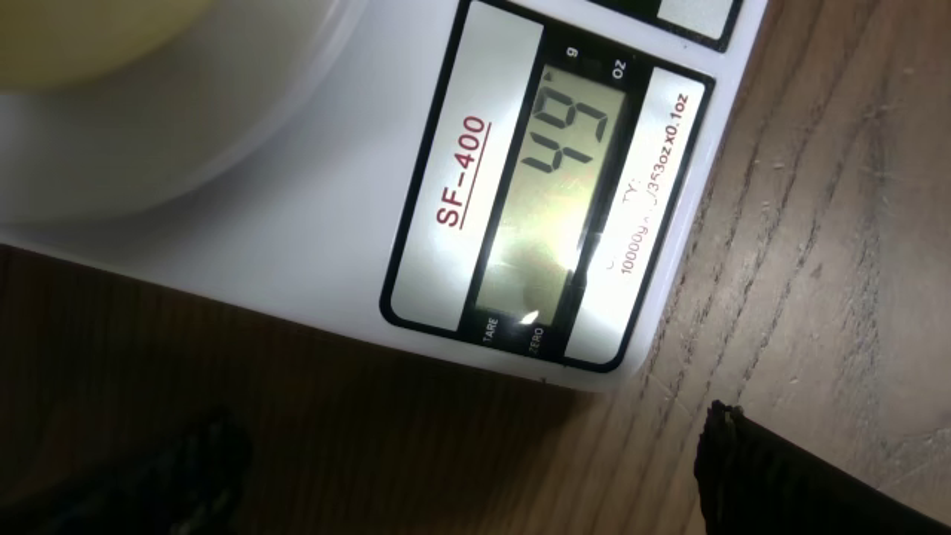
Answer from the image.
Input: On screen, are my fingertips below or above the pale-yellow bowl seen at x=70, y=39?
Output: Below.
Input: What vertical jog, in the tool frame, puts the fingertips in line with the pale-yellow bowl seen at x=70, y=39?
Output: 7.2 cm up.
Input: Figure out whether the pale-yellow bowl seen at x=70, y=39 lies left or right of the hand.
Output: Left.
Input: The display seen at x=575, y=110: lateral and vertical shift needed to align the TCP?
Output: 2.1 cm right and 5.8 cm up.
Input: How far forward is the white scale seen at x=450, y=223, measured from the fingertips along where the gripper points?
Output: 2.3 cm.
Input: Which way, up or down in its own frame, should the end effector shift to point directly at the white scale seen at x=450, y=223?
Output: Up.
